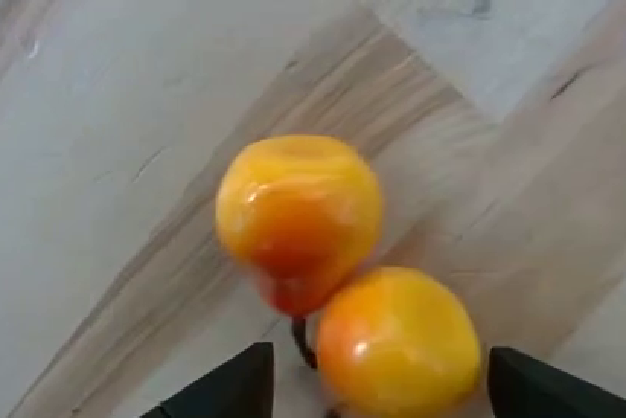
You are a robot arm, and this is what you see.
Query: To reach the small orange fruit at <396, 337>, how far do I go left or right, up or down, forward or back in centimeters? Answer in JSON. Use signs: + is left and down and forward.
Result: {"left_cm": 0.0, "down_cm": -1.7, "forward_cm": -2.0}
